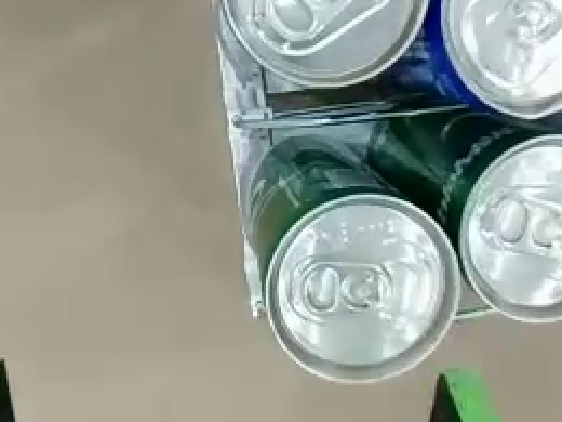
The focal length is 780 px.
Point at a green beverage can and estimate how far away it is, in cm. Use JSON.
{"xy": [362, 271], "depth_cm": 19.7}
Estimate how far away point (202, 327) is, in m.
0.349
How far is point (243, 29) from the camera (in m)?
0.191
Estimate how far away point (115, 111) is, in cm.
33.4
